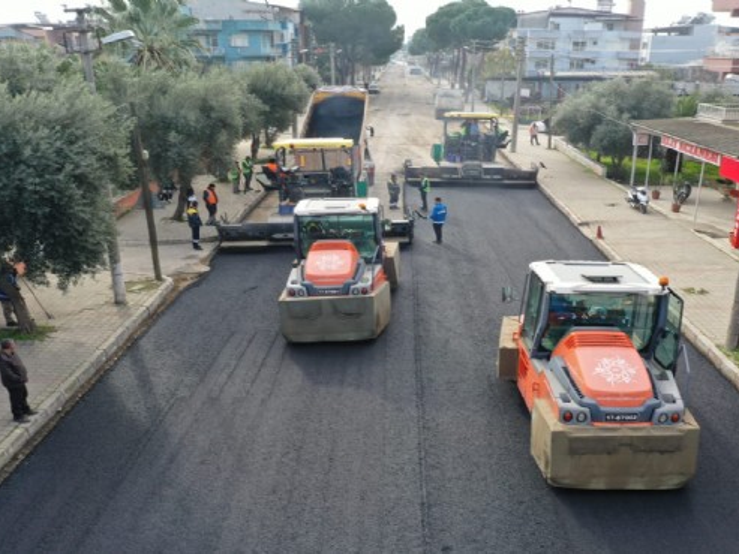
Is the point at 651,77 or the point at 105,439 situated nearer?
the point at 105,439

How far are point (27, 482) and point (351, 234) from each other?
7234mm

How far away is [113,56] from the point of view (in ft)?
78.6

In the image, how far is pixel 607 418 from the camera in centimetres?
767

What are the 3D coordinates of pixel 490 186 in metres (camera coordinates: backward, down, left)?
(-27.84, -3.95, -5.29)

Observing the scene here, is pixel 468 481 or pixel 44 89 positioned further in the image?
pixel 44 89

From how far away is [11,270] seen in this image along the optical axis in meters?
12.7

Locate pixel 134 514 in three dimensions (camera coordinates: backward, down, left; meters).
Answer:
(-7.97, 2.87, 2.83)

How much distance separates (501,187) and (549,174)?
4.18 meters

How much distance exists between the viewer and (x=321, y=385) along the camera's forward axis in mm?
10991

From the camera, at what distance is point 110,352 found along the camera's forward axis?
40.8 feet

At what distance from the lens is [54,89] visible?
1243 centimetres

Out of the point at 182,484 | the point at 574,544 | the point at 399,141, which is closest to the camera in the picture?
the point at 574,544

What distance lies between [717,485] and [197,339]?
947 cm

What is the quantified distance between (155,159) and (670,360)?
16.3 m

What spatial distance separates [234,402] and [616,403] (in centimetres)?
594

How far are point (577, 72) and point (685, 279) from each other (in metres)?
68.6

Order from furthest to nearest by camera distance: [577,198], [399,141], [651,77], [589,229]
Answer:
[399,141] → [651,77] → [577,198] → [589,229]

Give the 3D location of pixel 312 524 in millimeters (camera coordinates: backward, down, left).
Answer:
(-7615, 2906, 661)

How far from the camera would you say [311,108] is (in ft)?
95.3

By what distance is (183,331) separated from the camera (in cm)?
1353

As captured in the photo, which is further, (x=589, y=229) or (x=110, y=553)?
(x=589, y=229)

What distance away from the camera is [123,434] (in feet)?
32.0
